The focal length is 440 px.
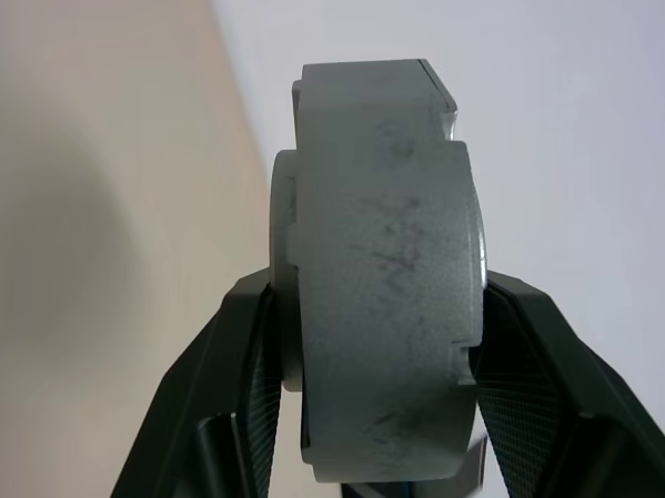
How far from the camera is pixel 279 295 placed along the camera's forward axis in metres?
0.078

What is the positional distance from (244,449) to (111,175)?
196 millimetres

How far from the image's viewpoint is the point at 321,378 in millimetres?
71

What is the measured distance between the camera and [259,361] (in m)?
0.066

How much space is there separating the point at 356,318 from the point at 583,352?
3.3 centimetres

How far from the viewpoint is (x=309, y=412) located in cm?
7.5

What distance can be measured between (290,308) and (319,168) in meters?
0.025

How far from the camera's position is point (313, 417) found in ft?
0.245

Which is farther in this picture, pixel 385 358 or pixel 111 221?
pixel 111 221

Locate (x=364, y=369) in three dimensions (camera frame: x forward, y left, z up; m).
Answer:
(0.071, -0.005, -0.019)

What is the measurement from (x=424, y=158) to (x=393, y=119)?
10 mm

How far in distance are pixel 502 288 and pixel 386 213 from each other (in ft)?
0.081

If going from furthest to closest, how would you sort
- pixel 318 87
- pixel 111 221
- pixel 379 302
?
pixel 111 221
pixel 318 87
pixel 379 302

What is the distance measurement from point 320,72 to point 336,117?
2.3 cm

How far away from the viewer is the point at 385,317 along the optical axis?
6.9 centimetres

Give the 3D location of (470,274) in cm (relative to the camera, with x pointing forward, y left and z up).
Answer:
(6.9, -2.2, -0.4)

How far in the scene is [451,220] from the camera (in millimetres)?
70

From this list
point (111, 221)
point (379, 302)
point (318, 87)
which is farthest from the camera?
point (111, 221)

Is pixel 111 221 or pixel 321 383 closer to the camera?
pixel 321 383

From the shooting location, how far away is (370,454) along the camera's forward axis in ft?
0.259

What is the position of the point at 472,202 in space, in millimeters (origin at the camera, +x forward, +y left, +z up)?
(72, -23, 8)

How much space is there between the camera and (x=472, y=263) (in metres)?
0.069

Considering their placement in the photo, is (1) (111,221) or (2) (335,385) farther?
(1) (111,221)
